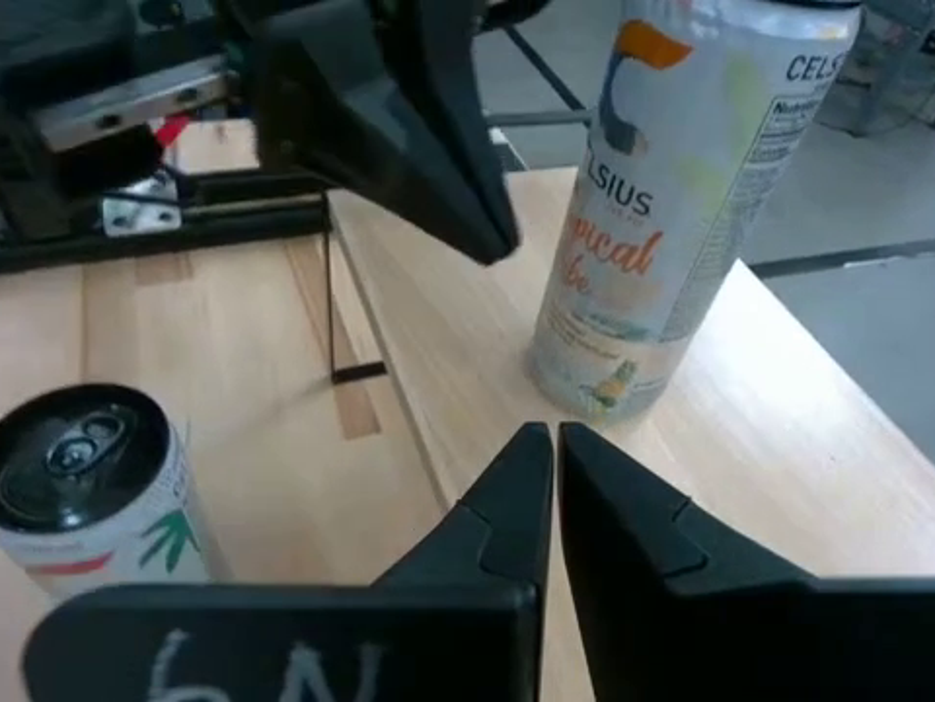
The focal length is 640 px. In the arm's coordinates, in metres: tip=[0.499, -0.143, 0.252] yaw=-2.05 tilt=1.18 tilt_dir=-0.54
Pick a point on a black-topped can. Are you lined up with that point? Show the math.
Black-topped can: at (76, 468)
Where the gripper would land if it went straight down: below the picture
Error right in the picture ≈ -0.130 m
Error up in the picture ≈ 0.047 m
Picture right, in the arm's axes = (cos(yaw), sin(yaw)) = (cos(-2.05), sin(-2.05)) = (-0.461, -0.887)
Picture up, in the arm's axes = (-sin(yaw), cos(yaw)) = (0.887, -0.461)
Move = error right × picture right + error up × picture up = -0.130 × (-0.461, -0.887) + 0.047 × (0.887, -0.461) = (0.102, 0.094) m
Target = tip + move = (0.499, -0.143) + (0.102, 0.094) = (0.601, -0.049) m
Distance to move = √(0.102² + 0.094²) = 0.139 m
Lined up (within 0.02 m)? 0.139 ≥ 0.02, so no
